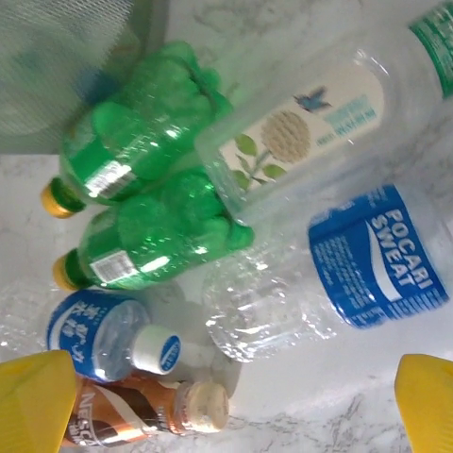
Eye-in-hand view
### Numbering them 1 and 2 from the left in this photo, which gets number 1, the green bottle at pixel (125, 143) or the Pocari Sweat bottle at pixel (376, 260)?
The green bottle

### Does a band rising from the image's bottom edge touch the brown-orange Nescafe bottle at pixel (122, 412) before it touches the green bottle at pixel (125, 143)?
Yes

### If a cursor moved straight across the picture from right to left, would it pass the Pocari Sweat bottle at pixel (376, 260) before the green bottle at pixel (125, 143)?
Yes

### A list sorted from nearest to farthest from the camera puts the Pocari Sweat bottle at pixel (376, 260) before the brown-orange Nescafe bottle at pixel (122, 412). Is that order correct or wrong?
Correct

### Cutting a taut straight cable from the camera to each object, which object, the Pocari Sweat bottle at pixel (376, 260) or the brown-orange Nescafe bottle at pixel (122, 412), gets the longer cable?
The brown-orange Nescafe bottle

